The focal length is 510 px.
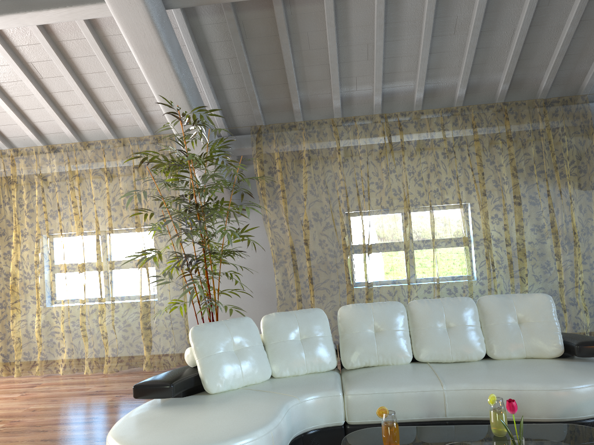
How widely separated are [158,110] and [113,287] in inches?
571

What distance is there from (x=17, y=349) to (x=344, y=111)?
19518 millimetres

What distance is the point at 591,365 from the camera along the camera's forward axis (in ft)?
10.2

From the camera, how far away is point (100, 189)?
1365 cm

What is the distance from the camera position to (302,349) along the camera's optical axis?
342cm

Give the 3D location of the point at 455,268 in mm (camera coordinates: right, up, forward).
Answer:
(3258, -951, 10603)

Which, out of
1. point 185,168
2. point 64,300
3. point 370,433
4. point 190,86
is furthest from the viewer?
point 64,300

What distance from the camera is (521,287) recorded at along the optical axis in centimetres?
1364

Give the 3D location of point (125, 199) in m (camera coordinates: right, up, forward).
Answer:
(-4.47, 0.61, 13.38)

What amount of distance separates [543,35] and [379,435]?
403 centimetres

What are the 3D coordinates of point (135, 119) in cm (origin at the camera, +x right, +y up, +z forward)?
(-175, 111, 556)

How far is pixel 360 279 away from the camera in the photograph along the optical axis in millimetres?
11306

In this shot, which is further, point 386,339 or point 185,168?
point 185,168

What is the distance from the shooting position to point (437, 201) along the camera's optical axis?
1082 cm

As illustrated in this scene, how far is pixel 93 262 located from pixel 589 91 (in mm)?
12038

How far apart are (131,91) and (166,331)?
830 cm

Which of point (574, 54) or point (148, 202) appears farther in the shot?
point (148, 202)

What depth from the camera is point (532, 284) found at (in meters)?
10.2

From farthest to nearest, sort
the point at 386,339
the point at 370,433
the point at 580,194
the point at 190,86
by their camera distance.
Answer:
the point at 580,194 → the point at 190,86 → the point at 386,339 → the point at 370,433

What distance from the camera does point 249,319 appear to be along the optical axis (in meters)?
3.45

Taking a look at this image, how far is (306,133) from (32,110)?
7.01 metres

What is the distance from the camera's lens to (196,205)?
426 centimetres

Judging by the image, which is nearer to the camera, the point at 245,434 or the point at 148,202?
the point at 245,434
